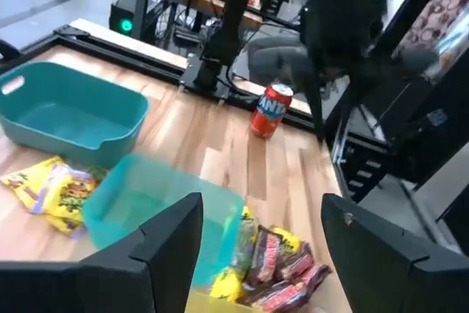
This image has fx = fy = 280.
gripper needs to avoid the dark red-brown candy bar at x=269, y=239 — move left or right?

Left.

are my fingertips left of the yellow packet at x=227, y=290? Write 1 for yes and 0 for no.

0

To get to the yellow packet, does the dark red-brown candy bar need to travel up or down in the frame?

Down.

